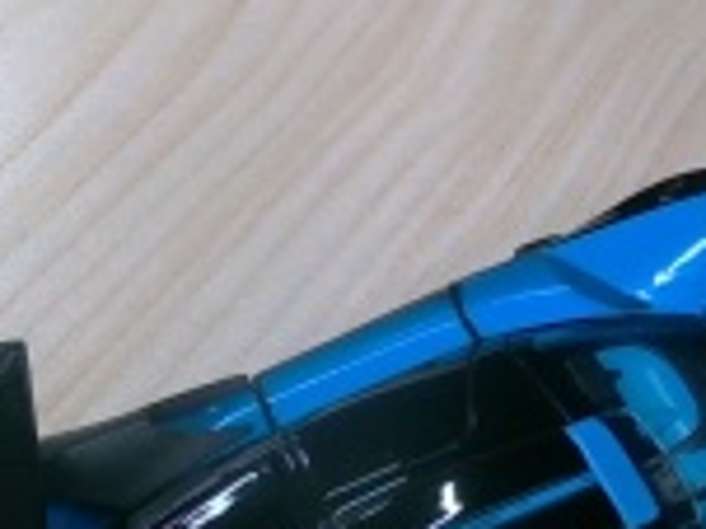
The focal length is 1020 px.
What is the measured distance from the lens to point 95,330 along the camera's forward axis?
142mm

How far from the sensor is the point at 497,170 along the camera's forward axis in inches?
6.21

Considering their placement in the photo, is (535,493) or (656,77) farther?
(656,77)

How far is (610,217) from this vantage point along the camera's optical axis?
0.361 ft

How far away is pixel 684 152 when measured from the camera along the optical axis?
0.521 feet

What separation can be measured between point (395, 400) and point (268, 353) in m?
0.05

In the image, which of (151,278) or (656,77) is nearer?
(151,278)

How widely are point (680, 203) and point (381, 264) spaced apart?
0.05 m

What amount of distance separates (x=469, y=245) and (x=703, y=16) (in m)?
0.07

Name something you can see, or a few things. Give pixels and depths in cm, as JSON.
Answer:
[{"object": "car", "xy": [591, 475], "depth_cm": 8.4}]

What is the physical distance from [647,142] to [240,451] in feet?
0.32

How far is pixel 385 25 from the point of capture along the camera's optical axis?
177 millimetres

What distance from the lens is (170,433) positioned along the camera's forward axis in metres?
0.09

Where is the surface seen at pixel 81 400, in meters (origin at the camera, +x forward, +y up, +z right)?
(0.135, -0.018, -0.036)

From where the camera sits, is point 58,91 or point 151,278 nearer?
point 151,278

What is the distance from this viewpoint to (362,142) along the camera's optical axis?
162mm

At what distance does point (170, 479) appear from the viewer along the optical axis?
0.287 feet

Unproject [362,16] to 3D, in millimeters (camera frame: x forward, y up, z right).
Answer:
(178, 43, 2)
